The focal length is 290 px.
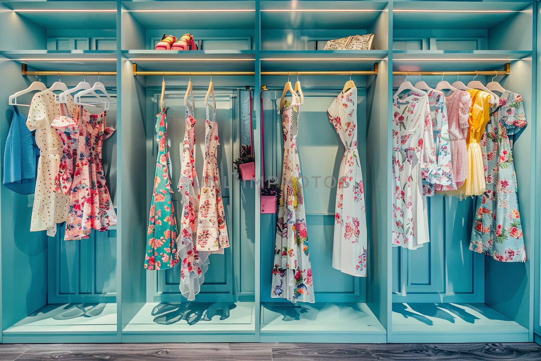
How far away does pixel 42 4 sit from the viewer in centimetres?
194

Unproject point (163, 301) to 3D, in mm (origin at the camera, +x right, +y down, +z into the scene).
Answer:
(-876, 991, 2373)

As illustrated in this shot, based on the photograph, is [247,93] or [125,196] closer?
[125,196]

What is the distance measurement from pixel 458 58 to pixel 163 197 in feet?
7.44

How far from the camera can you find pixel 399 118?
2.17m

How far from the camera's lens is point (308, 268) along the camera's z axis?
6.80ft

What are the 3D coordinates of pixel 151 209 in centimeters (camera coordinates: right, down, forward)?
(-83, 20, 202)

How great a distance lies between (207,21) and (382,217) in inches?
75.9

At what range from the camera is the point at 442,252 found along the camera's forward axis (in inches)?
94.4

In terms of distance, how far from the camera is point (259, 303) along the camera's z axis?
1.87m

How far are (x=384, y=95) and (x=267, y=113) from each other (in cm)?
90

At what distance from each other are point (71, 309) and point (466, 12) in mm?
3675

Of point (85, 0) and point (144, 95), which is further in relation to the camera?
point (144, 95)

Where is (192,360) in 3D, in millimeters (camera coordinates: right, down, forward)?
(-476, 1093, 1757)

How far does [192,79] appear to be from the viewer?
7.68 ft

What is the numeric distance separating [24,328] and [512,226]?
3.40 meters

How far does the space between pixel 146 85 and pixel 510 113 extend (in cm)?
270

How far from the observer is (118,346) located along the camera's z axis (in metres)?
1.89

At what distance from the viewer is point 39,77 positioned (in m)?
2.30

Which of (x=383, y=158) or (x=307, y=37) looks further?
(x=307, y=37)

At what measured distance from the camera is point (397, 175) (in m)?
2.11
